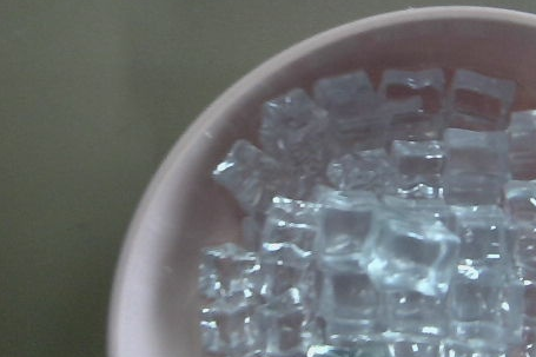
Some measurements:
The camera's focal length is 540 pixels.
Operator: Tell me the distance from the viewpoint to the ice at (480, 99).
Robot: About 21 centimetres.
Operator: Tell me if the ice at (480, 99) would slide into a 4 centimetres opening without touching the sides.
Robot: Yes.
